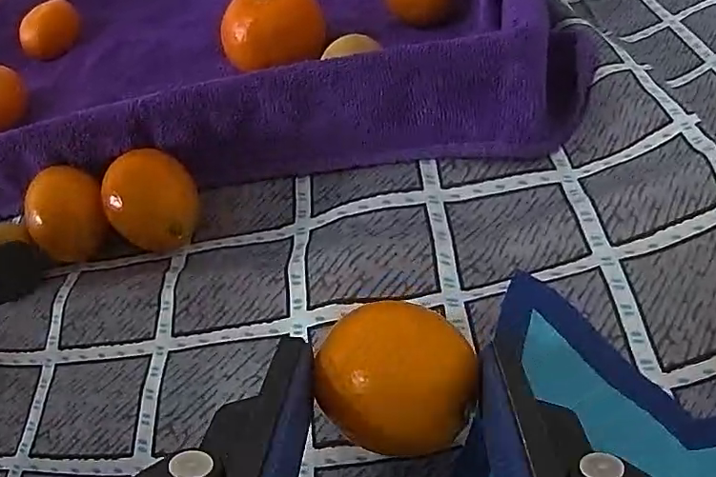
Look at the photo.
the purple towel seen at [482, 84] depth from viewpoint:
17.7 cm.
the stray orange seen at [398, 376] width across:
3.0 cm.
